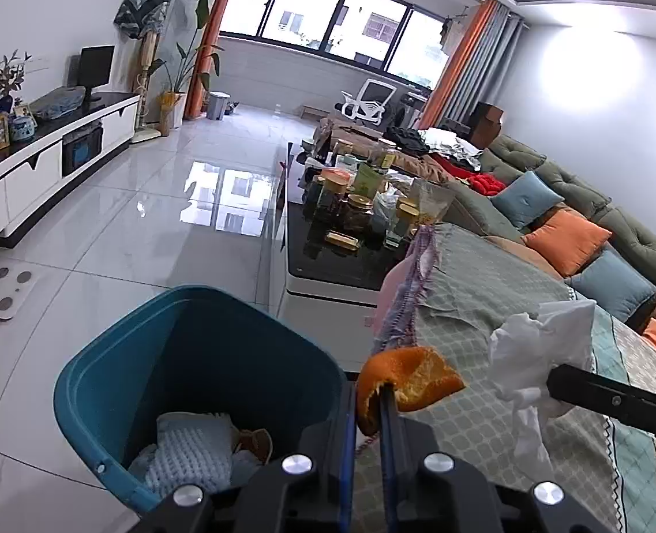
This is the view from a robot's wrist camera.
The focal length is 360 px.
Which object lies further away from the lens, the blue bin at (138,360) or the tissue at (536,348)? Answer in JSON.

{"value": "blue bin"}

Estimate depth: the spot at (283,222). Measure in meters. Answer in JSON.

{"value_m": 1.125}

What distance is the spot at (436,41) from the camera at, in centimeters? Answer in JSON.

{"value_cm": 389.0}

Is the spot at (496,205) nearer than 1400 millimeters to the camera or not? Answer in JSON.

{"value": false}

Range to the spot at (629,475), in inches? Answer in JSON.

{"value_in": 7.0}

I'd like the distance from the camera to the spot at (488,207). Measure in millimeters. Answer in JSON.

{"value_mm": 2033}

